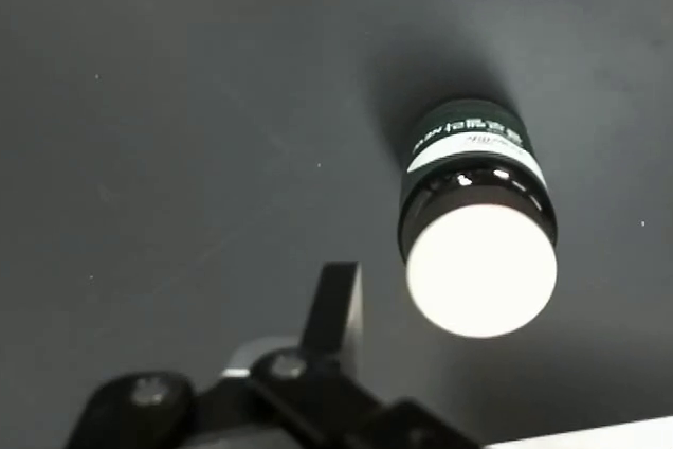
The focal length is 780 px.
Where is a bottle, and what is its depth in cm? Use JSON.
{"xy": [478, 215], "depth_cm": 27.1}
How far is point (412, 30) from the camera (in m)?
0.356
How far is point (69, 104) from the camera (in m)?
0.371
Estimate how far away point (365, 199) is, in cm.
39.2
